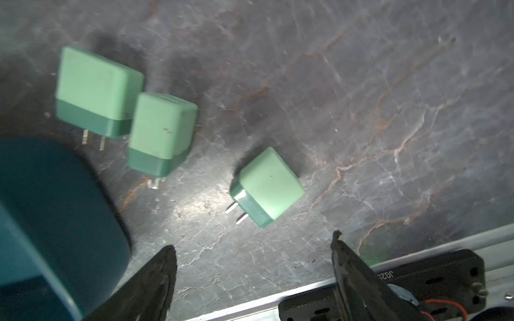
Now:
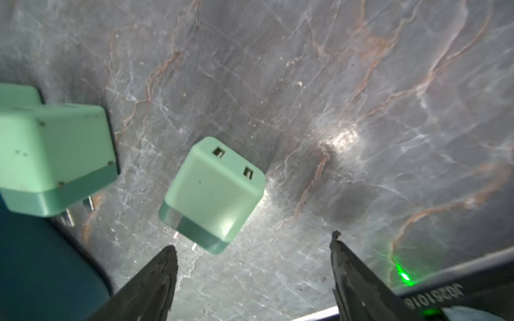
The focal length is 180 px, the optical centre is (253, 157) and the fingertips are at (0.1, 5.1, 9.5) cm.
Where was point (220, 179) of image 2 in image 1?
[284, 178]
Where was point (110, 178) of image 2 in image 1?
[183, 158]
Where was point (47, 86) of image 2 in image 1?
[152, 76]
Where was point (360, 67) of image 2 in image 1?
[370, 131]
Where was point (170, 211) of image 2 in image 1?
[243, 191]
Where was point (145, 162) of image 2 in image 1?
[212, 152]
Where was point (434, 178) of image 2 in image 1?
[392, 203]
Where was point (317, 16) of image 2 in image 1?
[355, 97]
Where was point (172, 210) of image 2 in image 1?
[244, 191]
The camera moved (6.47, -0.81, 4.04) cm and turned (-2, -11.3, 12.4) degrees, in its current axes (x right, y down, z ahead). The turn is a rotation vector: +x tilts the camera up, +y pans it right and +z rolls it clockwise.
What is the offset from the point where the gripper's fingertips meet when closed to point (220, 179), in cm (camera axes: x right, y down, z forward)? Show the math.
In image 1: (284, 178)
Lens distortion: small
With the camera's turn undone = (284, 178) rotated by (2, 11.3, -12.4) degrees = (325, 161)
Disparity in x = 325 - 220 = 105 px
Pixels from centre = 325 - 253 = 72 px
Depth = (focal length · move right - pixels from centre · move ahead) / disparity = (180 · 6.47 - 72 · 4.04) / 105 = (1164.6 - 290.88) / 105 = 873.72 / 105 = 8.3 cm
Right of the camera = (x - centre x) · depth / focal length = (220 - 253) · 8.3 / 180 = -1.5 cm
Down from the camera = (y - centre y) · depth / focal length = (179 - 157) · 8.3 / 180 = 1.0 cm
Offset = (right, down, depth) - fingertips = (-1.5, 1.0, 8.3) - (0.1, 5.1, 9.5) = (-1.6, -4.1, -1.2) cm
Between the fingers? no
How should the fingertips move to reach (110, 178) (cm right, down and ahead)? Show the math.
In image 1: (183, 158)
Lens distortion: small
With the camera's turn undone = (183, 158) rotated by (2, 11.3, -12.4) degrees = (222, 162)
Disparity in x = 222 - 110 = 112 px
Pixels from centre = 222 - 253 = -31 px
Depth = (focal length · move right - pixels from centre · move ahead) / disparity = (180 · 6.47 - (-31) · 4.04) / 112 = (1164.6 - (-125.24)) / 112 = 1289.84 / 112 = 11.5 cm
Right of the camera = (x - centre x) · depth / focal length = (110 - 253) · 11.5 / 180 = -9.1 cm
Down from the camera = (y - centre y) · depth / focal length = (178 - 157) · 11.5 / 180 = 1.3 cm
Offset = (right, down, depth) - fingertips = (-9.1, 1.3, 11.5) - (0.1, 5.1, 9.5) = (-9.2, -3.8, 2.0) cm
Between the fingers? no
